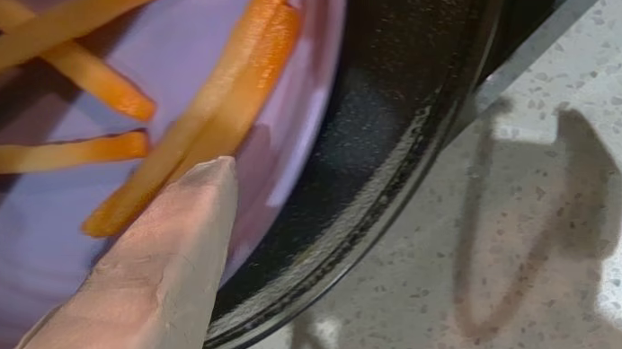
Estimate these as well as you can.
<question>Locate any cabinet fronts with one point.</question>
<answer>no cabinet fronts in this image</answer>
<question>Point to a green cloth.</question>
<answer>no green cloth visible</answer>
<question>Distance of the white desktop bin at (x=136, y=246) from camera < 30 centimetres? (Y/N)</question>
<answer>not found</answer>
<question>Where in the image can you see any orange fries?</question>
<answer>(x=64, y=26)</answer>
